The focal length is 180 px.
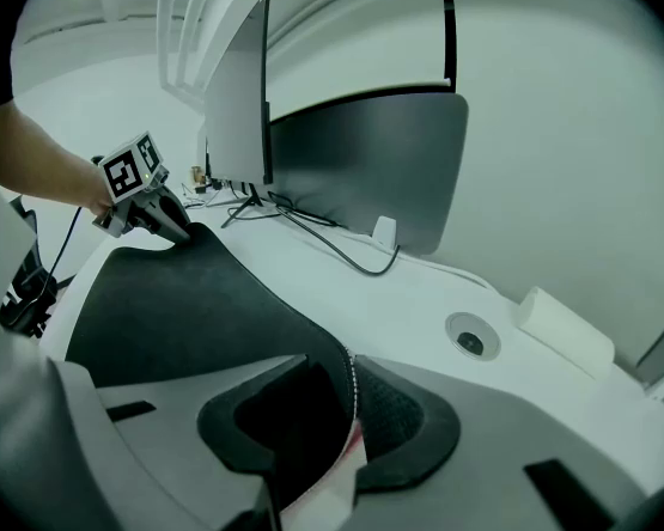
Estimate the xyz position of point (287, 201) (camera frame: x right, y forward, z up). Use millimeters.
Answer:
(-133, 518, 193)

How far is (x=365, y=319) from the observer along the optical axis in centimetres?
17.9

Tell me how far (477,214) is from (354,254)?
0.195 m

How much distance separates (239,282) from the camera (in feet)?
0.624

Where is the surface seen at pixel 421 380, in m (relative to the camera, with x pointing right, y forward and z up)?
(0.040, 0.067, -0.051)

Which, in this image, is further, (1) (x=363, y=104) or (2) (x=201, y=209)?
(2) (x=201, y=209)

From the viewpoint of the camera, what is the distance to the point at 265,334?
140mm

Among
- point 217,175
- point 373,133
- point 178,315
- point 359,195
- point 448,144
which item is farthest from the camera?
point 217,175

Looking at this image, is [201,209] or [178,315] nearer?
[178,315]

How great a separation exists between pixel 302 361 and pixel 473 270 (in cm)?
27.8

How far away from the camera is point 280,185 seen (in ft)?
1.699

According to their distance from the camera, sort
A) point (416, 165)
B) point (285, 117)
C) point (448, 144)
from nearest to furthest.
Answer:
point (448, 144) < point (416, 165) < point (285, 117)

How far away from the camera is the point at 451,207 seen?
0.221m

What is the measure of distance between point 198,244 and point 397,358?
0.346 m

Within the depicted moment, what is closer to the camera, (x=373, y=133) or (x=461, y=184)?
(x=461, y=184)

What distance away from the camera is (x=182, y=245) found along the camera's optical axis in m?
0.267

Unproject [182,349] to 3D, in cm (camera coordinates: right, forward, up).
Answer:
(-13.2, 12.3, -7.4)

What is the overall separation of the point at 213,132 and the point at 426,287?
0.756m

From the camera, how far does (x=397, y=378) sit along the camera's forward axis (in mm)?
71

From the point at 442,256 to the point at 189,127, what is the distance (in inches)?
105.75

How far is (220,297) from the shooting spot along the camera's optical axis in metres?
0.166

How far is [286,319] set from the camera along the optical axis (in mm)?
148

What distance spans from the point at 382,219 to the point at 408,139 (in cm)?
13.6
